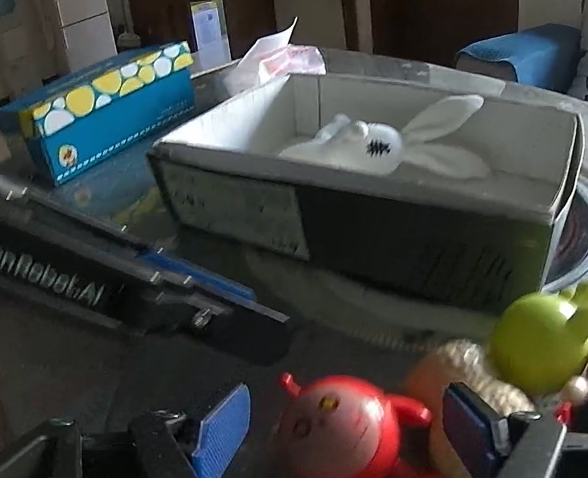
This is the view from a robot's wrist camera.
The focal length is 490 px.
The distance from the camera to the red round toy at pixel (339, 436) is 0.165 m.
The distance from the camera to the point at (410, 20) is 2.494 m.
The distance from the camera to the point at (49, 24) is 3.717 m.
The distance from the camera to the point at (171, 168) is 0.340 m.
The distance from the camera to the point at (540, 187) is 0.377 m.
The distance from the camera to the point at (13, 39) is 3.651 m.
